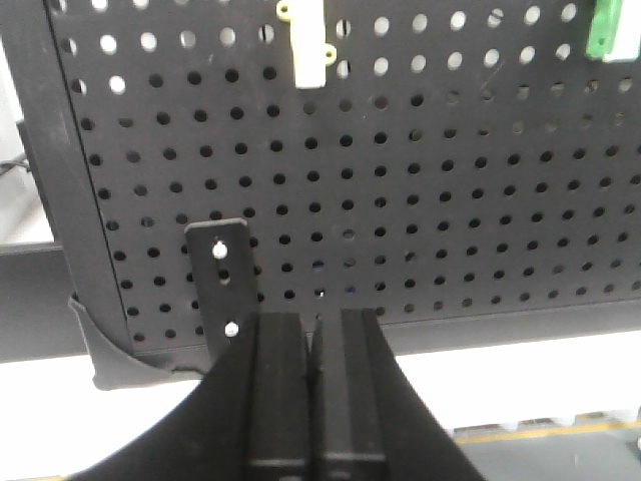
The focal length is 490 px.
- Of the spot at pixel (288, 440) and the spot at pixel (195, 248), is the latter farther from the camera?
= yes
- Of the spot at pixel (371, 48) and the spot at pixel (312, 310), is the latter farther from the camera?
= yes
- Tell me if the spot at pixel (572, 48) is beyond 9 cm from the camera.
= yes
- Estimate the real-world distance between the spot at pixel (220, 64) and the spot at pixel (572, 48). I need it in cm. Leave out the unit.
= 15.5
